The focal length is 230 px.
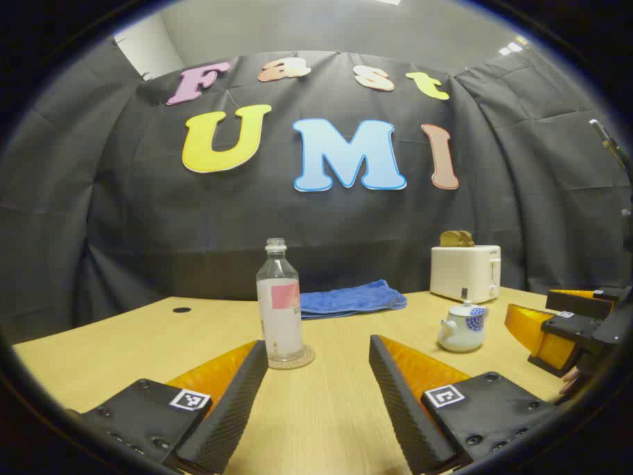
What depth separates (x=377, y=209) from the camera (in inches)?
27.07

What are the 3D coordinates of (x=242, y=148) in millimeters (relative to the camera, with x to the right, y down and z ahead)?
(-259, -358, 700)

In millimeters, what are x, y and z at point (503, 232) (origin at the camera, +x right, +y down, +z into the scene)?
(777, -29, 686)

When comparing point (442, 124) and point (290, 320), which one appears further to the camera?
point (442, 124)

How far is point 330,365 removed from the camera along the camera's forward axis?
10.95 inches

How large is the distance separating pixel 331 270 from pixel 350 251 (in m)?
0.09

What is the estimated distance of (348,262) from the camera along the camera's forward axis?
0.68m

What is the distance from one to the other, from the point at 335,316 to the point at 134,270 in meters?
0.80

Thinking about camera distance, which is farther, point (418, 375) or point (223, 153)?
point (223, 153)

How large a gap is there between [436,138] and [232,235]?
868mm

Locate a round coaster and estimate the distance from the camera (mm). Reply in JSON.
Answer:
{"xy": [306, 357], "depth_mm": 297}

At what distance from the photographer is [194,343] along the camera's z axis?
34.2cm

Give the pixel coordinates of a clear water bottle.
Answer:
[280, 303]

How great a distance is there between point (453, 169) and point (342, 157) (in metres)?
0.44

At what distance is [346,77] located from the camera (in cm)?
73.1

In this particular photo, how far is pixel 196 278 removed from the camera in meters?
0.67

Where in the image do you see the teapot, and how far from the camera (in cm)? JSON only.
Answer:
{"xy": [462, 327], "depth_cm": 24.6}

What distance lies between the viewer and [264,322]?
11.27 inches

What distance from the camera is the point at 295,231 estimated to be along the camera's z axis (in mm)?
681

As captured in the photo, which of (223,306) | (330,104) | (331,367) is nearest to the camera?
(331,367)
